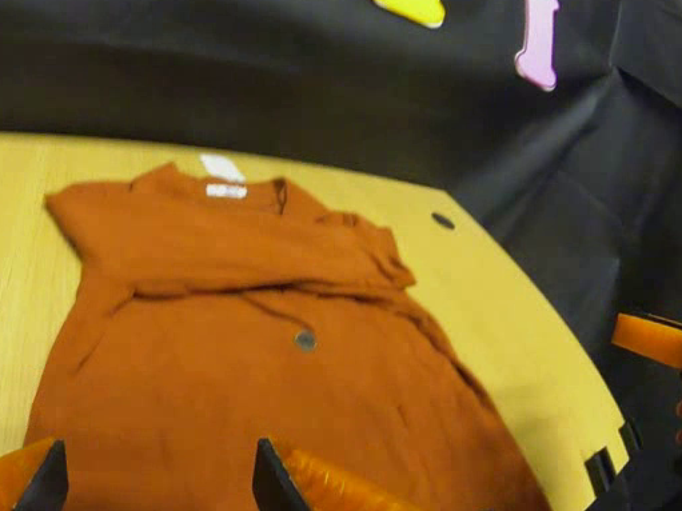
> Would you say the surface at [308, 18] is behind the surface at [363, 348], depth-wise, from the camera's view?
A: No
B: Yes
B: Yes
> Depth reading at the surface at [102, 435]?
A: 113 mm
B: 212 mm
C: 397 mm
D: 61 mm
B: 212 mm
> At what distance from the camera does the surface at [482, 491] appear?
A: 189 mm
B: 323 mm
B: 323 mm
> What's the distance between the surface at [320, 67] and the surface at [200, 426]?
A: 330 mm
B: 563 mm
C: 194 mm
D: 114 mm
B: 563 mm
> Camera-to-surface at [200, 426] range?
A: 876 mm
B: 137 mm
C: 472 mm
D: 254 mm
D: 254 mm
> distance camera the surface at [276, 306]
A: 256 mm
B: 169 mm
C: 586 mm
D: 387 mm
D: 387 mm
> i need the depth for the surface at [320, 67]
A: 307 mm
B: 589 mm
B: 589 mm
